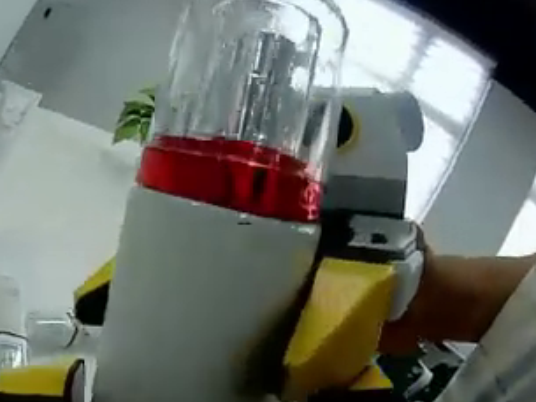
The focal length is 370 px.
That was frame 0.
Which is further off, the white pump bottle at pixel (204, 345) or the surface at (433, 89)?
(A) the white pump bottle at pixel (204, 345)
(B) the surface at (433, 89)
B
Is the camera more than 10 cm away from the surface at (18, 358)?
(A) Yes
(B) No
A
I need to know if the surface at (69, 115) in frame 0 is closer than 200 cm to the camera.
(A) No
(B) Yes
A
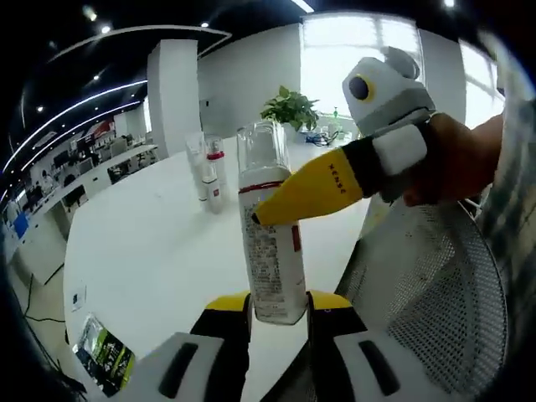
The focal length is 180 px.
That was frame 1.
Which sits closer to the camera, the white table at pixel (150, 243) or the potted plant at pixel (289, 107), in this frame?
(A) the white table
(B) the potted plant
A
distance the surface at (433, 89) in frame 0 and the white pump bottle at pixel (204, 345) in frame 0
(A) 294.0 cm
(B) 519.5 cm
A
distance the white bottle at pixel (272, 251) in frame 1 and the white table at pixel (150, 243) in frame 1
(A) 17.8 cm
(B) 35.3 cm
B
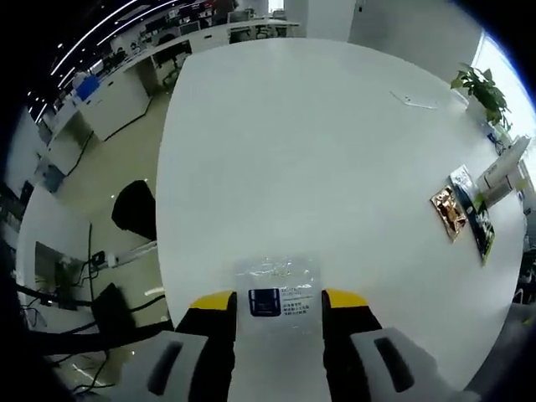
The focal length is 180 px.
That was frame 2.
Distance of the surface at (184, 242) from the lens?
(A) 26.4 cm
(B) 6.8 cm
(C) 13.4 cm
C
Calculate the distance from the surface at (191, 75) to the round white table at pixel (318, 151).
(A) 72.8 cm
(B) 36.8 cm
B
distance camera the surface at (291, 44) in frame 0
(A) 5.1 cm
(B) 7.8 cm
B
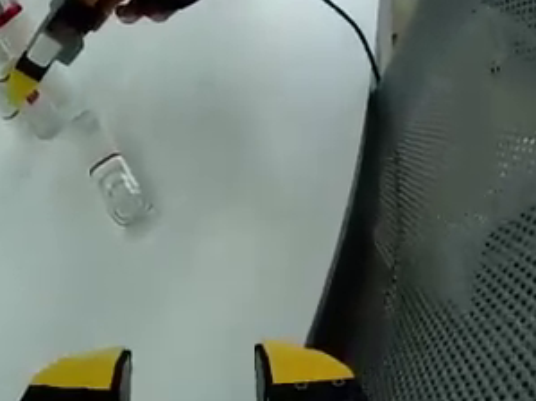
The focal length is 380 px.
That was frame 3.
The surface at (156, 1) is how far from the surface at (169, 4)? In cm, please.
1.1 cm
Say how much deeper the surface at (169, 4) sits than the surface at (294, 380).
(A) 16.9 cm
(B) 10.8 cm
A
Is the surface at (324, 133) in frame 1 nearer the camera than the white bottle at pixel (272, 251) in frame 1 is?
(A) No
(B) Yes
A
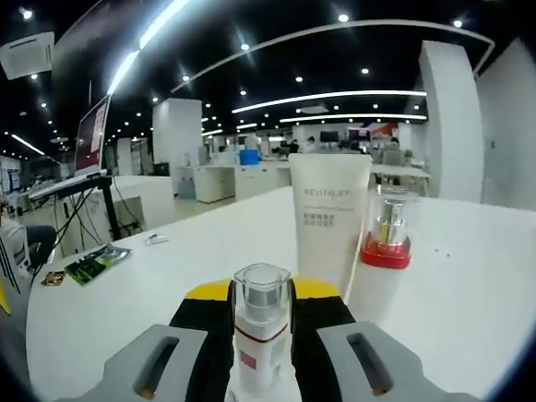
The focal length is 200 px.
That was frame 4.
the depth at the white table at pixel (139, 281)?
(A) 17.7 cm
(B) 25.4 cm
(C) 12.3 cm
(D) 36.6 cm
B
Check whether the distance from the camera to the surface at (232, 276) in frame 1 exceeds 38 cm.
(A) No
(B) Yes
A
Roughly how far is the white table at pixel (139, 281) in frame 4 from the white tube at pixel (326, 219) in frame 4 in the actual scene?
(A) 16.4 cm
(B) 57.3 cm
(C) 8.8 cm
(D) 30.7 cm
D
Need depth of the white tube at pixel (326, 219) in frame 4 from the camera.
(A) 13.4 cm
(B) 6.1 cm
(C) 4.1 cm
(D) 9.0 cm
A
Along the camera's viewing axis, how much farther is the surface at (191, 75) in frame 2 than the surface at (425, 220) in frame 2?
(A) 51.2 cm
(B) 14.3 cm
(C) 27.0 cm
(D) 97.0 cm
B
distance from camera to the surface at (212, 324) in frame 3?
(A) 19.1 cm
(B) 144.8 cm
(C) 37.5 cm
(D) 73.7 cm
A
